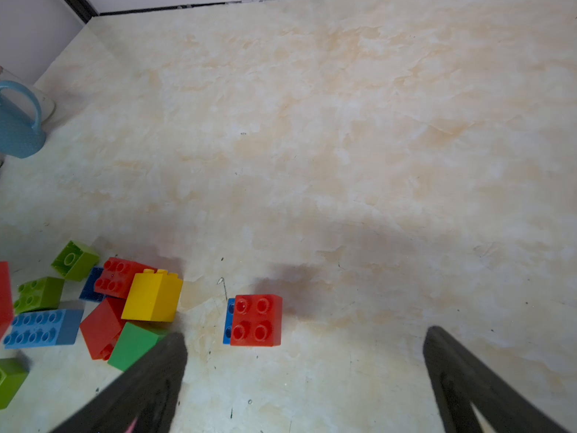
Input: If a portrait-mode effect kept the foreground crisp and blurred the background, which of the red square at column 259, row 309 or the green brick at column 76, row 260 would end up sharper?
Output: the red square
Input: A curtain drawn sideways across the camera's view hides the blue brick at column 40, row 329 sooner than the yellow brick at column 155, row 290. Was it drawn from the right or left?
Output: left
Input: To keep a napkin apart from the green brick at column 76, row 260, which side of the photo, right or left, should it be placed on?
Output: right
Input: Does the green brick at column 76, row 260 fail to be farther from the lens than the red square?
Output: no
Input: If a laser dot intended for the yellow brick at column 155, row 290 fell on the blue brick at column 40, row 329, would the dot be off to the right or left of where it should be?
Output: left
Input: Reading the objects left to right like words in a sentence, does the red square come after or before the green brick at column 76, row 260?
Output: after
